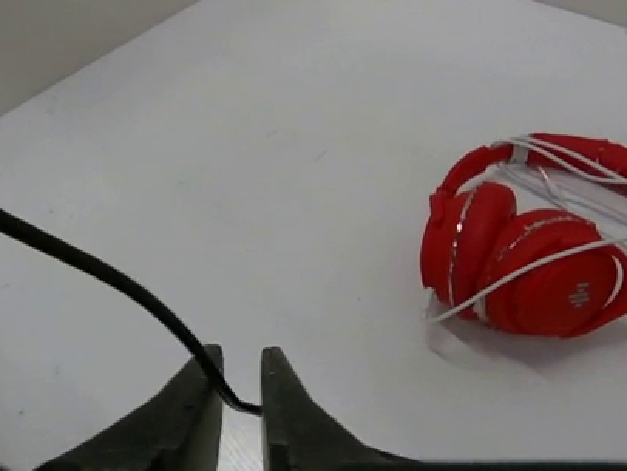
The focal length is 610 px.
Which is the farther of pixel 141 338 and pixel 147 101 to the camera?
pixel 147 101

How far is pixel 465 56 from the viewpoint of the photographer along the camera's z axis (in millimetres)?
640

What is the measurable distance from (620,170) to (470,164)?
0.352 feet

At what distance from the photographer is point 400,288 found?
0.45 metres

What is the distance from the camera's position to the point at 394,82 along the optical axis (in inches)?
24.69

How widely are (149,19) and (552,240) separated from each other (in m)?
0.62

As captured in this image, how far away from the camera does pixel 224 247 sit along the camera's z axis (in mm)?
507

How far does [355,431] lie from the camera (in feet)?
1.25

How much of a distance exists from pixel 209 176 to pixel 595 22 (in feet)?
1.36

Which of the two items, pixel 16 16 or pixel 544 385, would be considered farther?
pixel 16 16

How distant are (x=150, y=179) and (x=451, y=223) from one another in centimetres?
31.3

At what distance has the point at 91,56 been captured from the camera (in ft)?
2.49

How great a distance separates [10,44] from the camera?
68.6 cm

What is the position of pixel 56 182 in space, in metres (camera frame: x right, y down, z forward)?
(-0.262, -0.054, 0.603)

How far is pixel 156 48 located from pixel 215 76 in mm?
120

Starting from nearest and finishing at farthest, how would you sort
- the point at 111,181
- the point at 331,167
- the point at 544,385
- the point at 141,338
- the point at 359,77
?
the point at 544,385 < the point at 141,338 < the point at 331,167 < the point at 111,181 < the point at 359,77

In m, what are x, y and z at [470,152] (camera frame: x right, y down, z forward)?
(0.134, -0.071, 0.542)

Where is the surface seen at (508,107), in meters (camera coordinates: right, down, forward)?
(0.176, -0.115, 0.575)

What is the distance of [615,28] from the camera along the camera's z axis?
632 millimetres

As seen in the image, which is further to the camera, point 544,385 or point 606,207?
point 606,207

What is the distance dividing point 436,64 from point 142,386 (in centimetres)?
43.0

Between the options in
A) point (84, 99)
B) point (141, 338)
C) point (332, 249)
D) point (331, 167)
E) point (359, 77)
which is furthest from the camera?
point (84, 99)

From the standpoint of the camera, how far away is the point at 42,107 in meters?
0.71
